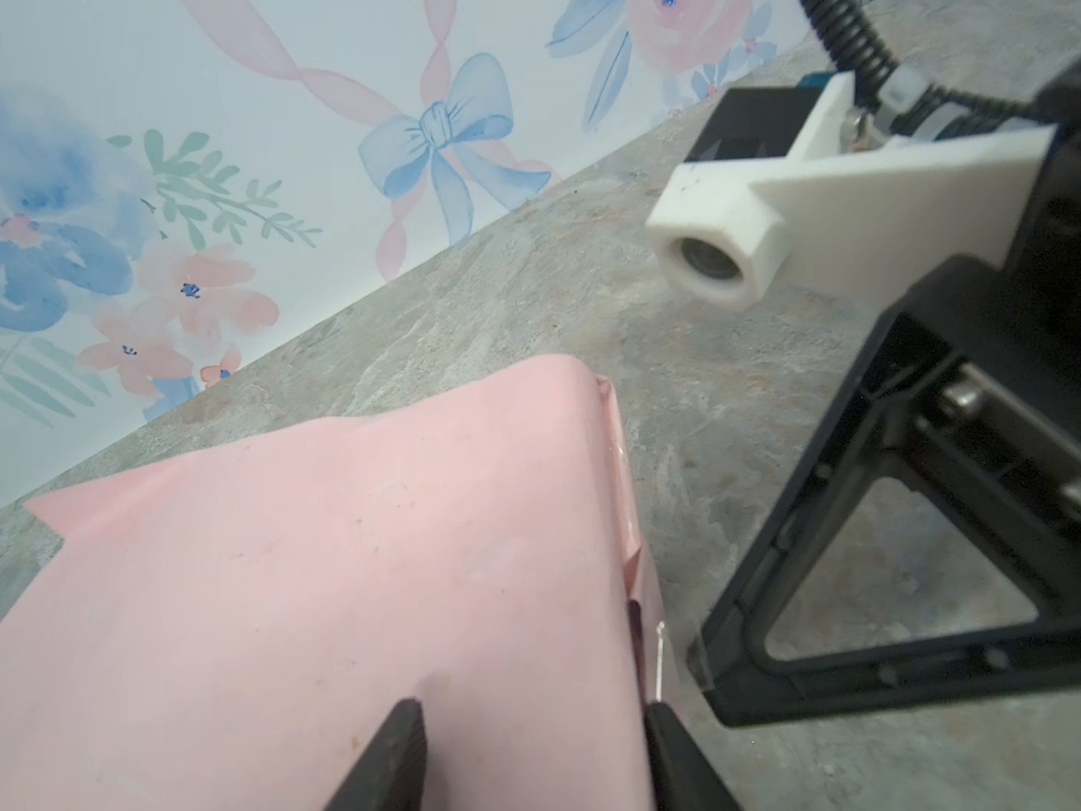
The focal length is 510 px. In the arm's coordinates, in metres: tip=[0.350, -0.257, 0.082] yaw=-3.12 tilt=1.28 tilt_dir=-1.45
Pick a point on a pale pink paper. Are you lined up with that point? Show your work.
Pale pink paper: at (300, 574)
Spot straight below the gripper: (533, 730)
Gap right in the picture ≈ -0.061 m
Gap up in the picture ≈ 0.039 m
Picture right, in the arm's axes = (cos(yaw), sin(yaw)) = (cos(-3.12), sin(-3.12)) = (-1.000, -0.022)
Picture up, in the arm's axes = (-sin(yaw), cos(yaw)) = (0.022, -1.000)
Move = gap right × picture right + gap up × picture up = -0.061 × (-1.000, -0.022) + 0.039 × (0.022, -1.000) = (0.062, -0.038) m
New position = tip + move = (0.350, -0.257) + (0.062, -0.038) = (0.412, -0.295) m
Length of the move = √(0.062² + (-0.038)²) = 0.073 m
Lined up (within 0.02 m)? 0.073 ≥ 0.02, so no
